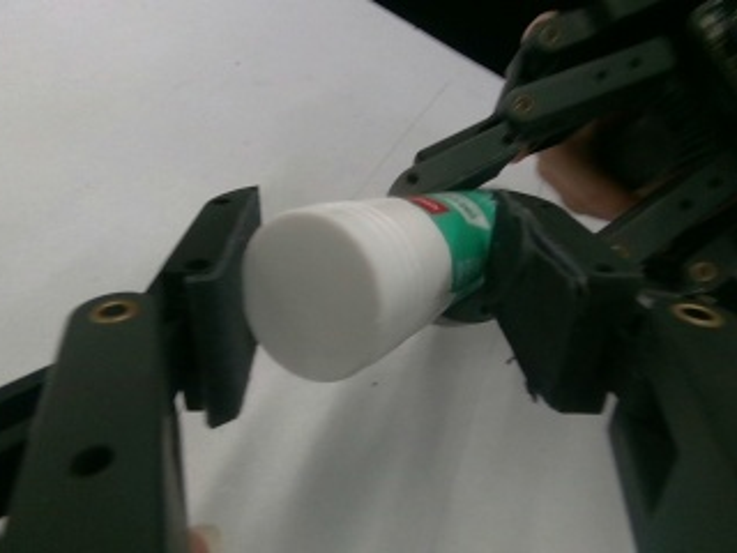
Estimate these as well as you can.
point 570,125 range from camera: 141 millimeters
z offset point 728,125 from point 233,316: 54 millimeters
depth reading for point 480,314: 124 millimeters
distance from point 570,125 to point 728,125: 40 millimeters
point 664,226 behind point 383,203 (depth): 33 millimeters
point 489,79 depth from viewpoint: 435 millimeters
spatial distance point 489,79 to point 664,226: 343 millimeters
